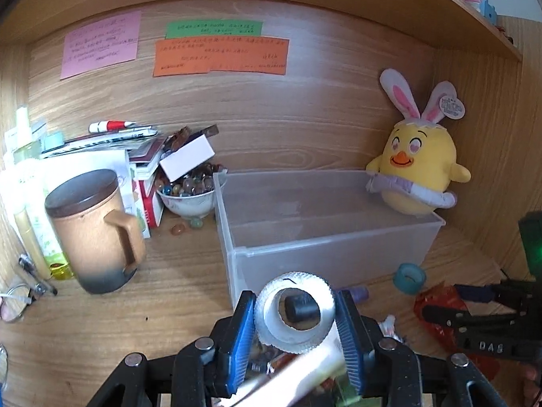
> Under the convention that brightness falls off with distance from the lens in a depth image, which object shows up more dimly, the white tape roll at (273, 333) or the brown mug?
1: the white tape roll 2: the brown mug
2
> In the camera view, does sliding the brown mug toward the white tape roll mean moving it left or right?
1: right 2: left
1
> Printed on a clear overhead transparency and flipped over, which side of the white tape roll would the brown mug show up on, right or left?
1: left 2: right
2
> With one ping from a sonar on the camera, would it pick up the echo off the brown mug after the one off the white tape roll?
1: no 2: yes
2
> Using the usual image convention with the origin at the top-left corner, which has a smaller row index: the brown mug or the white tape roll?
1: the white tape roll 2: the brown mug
2
